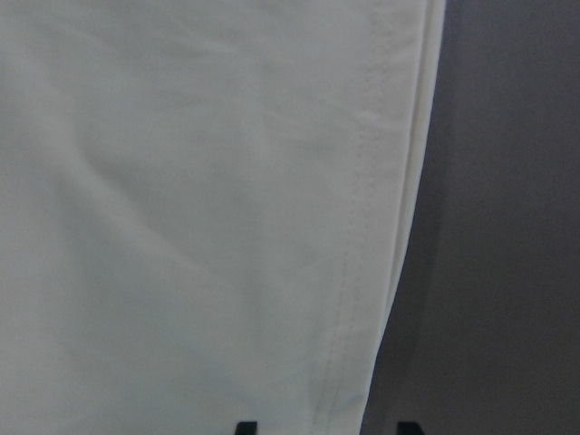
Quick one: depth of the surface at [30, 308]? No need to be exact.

161 millimetres

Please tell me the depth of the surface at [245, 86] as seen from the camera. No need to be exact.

159 millimetres

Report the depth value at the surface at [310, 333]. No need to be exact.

166 millimetres

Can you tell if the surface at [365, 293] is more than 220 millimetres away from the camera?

No

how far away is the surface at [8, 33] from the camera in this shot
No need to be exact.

156 millimetres

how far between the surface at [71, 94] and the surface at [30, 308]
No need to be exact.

83 millimetres

